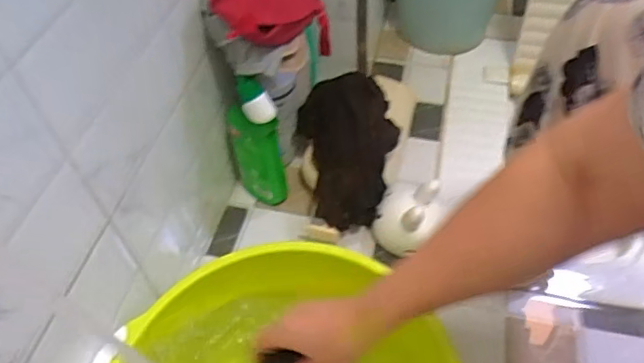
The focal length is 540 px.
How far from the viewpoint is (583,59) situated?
1.448ft

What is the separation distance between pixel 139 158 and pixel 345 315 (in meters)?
0.309

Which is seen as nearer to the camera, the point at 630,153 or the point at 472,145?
the point at 630,153

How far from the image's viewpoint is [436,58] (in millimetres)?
1101

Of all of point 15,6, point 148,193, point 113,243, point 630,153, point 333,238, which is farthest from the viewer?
point 333,238

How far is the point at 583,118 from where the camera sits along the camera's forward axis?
35.0 cm

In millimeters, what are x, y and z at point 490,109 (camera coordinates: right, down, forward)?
(324, -137, 1003)

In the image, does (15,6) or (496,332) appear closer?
(15,6)

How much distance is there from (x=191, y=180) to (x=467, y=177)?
0.444 m

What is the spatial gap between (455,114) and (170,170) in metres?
0.536

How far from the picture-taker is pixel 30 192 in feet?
1.466

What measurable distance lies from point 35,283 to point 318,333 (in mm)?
247

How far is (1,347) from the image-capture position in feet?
1.470

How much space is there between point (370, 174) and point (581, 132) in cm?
46.1

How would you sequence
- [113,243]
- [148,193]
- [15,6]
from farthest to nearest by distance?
[148,193] → [113,243] → [15,6]

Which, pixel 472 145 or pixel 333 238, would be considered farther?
pixel 472 145

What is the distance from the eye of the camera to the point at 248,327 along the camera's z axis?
2.158 feet

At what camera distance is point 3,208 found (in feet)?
1.386

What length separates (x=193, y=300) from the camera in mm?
632

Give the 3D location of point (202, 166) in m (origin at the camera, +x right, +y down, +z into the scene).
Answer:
(-0.174, -0.024, 0.800)

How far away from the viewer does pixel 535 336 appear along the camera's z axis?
71.0cm

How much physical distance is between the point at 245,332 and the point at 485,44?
0.774 m

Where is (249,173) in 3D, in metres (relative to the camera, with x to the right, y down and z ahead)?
(-0.113, -0.013, 0.855)
